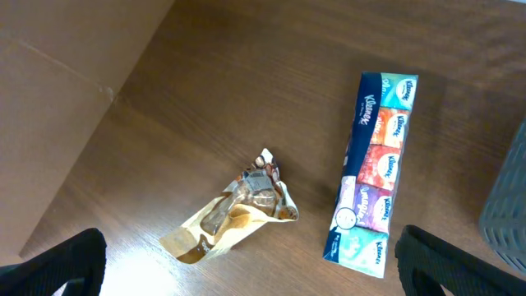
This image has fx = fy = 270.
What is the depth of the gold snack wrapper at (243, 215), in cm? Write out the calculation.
True size ≈ 17.6 cm
Endpoints: (188, 263), (282, 182)
Size in the image = √((282 − 188)² + (263 − 182)²) = 124 px
Depth = focal length × true size ÷ size in the image = 270 × 17.6 ÷ 124 = 38.3 cm
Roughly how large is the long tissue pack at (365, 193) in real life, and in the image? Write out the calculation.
True size ≈ 26.4 cm
Endpoints: (352, 269), (386, 73)
Size in the image = √((386 − 352)² + (269 − 73)²) = 199 px
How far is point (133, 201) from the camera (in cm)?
50.1
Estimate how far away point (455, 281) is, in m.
0.070
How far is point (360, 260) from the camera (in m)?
0.323
